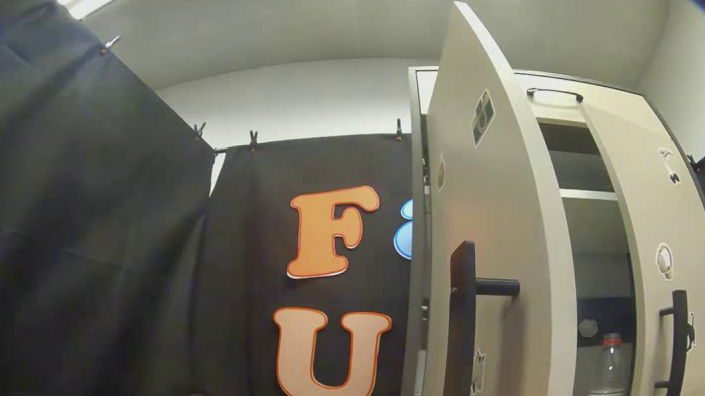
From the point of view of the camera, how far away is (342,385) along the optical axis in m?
0.669

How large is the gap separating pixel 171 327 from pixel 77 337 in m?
0.276

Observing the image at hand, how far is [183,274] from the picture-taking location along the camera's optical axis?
29.97 inches

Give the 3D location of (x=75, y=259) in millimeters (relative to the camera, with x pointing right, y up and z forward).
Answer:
(-570, -107, 465)

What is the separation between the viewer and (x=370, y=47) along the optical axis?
190.0 cm

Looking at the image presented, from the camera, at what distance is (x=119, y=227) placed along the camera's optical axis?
1.979ft

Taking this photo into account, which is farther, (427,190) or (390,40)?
(390,40)

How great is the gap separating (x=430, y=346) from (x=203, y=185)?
89.1cm

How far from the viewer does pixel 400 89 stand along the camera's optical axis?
1751 mm

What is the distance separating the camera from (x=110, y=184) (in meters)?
0.597

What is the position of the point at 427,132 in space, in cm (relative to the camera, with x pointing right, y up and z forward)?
(11.6, 12.0, 48.6)

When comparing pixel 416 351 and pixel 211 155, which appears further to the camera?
pixel 211 155

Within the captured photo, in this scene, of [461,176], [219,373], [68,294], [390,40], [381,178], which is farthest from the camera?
[390,40]

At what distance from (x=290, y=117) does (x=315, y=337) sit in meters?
1.406

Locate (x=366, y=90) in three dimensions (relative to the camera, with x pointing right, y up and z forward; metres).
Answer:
(0.083, 0.719, 1.778)

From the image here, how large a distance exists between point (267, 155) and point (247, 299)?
514 millimetres

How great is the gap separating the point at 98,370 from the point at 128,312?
178 millimetres

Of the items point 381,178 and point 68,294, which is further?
point 381,178

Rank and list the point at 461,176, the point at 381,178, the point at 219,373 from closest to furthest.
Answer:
1. the point at 461,176
2. the point at 219,373
3. the point at 381,178

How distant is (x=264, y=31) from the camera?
1.833m

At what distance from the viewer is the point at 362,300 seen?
0.770 metres

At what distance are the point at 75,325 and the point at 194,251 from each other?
0.441 m

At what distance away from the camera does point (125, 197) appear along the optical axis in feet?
2.089
